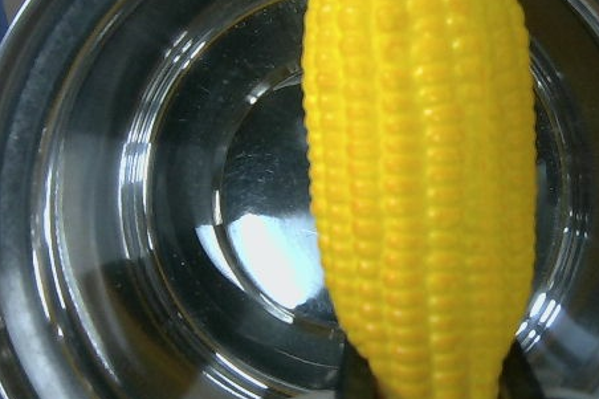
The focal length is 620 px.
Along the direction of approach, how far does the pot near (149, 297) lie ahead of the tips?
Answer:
Roughly 8.6 centimetres
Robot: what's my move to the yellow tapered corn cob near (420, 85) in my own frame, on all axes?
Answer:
Left 0.4 centimetres, up 7.3 centimetres, back 3.5 centimetres
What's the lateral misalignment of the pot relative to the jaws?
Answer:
Left 10.7 centimetres
